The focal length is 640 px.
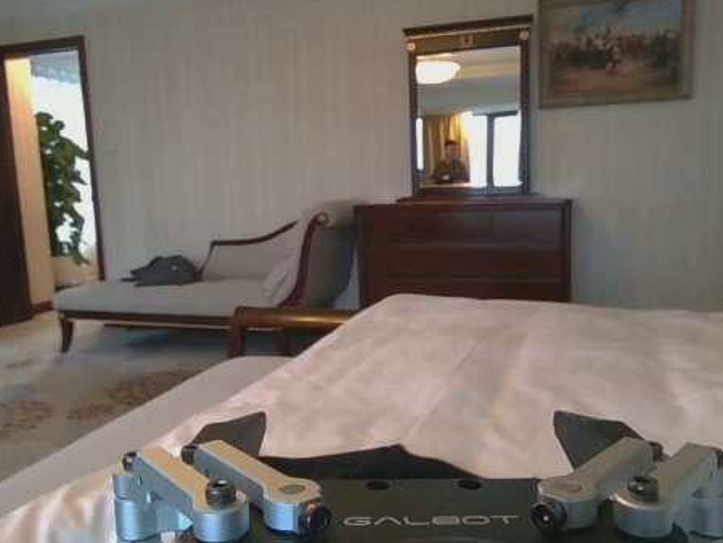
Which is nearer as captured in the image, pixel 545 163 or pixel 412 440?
pixel 412 440

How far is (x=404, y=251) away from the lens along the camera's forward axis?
3298 mm

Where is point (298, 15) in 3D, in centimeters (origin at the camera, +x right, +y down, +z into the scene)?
(-37.0, -150.2, 373.0)

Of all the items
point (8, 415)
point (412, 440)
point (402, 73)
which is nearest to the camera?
point (412, 440)

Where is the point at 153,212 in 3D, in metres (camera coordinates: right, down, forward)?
(-1.366, -0.387, 4.203)

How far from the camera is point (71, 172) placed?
5.154m

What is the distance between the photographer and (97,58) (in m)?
4.173

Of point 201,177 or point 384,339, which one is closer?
point 384,339

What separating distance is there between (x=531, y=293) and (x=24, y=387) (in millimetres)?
2526

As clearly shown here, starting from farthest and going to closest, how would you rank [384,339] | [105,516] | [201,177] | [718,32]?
[201,177], [718,32], [384,339], [105,516]

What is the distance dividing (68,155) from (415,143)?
306.6 centimetres

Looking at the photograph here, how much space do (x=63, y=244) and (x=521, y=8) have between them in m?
4.040

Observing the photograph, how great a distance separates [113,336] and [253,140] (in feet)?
4.994

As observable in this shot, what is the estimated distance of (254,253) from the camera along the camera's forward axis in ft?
12.889

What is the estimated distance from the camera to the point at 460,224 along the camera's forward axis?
3194 mm

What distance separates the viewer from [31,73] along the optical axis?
455.0 centimetres

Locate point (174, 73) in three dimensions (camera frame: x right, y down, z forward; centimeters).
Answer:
(-117.5, -125.0, 402.1)

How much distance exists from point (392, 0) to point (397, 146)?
80.7cm

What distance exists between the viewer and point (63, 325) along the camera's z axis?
3.729 metres

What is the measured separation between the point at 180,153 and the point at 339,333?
9.479 feet

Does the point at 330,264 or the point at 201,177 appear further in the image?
the point at 201,177

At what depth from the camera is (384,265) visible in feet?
10.978

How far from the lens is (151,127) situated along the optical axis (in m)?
4.122
